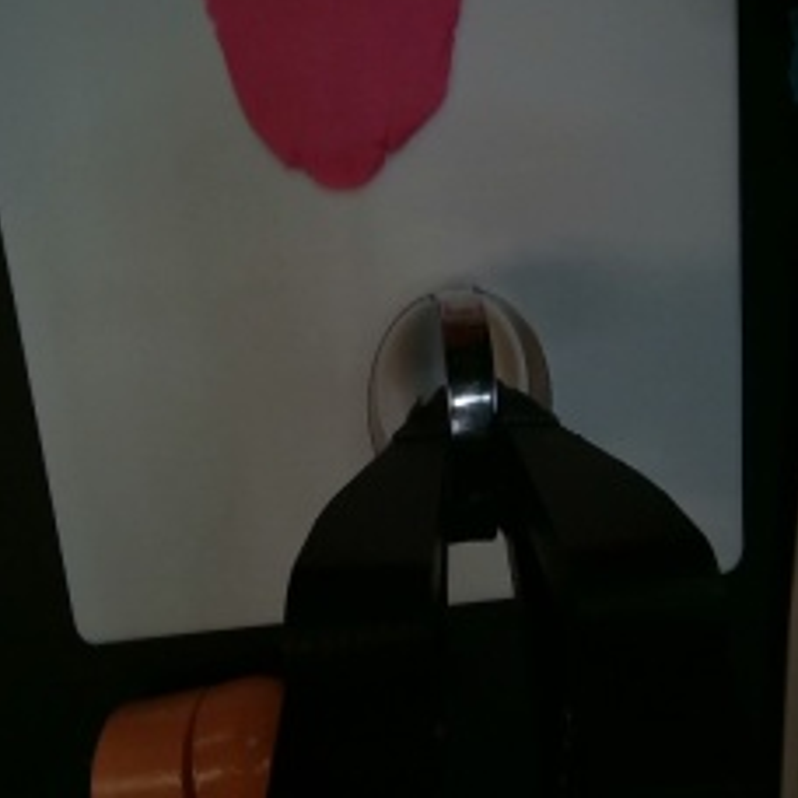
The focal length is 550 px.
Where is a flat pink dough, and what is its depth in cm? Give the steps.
Position in the image: (337, 47)
Edges: (222, 47), (453, 47)
Apparent size = 453 - 222 = 231 px
True size: about 8.0 cm
Distance = focal length * true size / apparent size = 550 * 8.0 / 231 = 19.0 cm
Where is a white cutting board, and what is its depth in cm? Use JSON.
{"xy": [624, 117], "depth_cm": 18.8}
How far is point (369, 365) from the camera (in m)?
0.201
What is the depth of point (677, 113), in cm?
18.8
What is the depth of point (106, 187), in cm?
19.6
